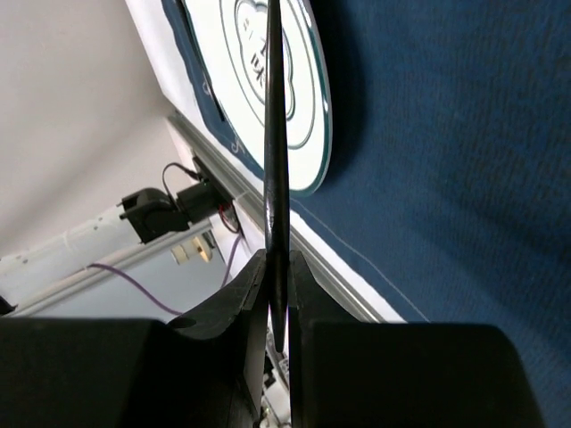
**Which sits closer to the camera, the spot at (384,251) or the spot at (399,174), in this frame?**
the spot at (399,174)

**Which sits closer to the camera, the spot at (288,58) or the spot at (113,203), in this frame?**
the spot at (288,58)

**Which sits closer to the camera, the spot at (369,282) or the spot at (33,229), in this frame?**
the spot at (369,282)

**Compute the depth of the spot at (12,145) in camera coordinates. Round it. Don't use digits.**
sixty-seven centimetres

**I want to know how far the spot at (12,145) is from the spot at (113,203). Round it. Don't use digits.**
twenty-three centimetres

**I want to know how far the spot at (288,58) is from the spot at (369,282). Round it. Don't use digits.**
fifteen centimetres

